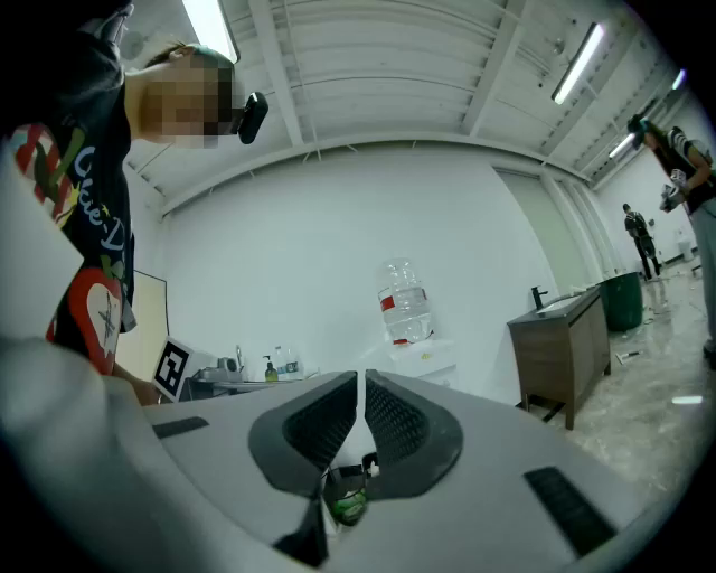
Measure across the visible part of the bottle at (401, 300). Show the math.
Physical size ~ 22.8 cm
Edge pixels: (381, 306), (425, 295)
Size in the image = sqrt((425 - 381)**2 + (306 - 295)**2) = 45 px
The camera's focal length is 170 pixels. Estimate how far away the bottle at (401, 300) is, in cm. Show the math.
Distance from the camera = focal length * physical size / size in the image = 170 * 22.8 / 45 = 86.1 cm
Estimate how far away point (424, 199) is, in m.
1.342
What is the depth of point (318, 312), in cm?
108.8
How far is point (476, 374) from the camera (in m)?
0.941
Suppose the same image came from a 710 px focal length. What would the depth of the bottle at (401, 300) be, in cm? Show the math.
Distance from the camera = focal length * physical size / size in the image = 710 * 22.8 / 45 = 359.7 cm
